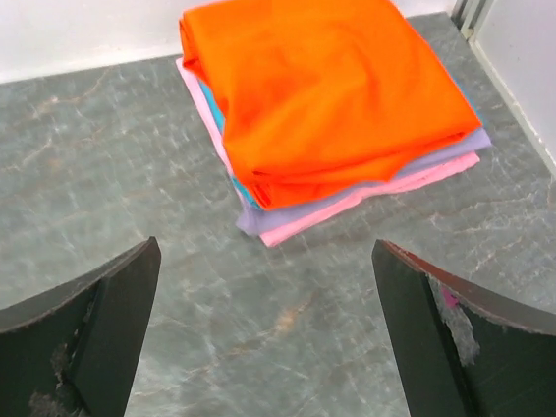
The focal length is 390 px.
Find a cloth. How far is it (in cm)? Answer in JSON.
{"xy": [314, 67], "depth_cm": 33.8}
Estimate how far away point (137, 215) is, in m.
0.36
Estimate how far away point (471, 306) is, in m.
0.08
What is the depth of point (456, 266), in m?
0.32
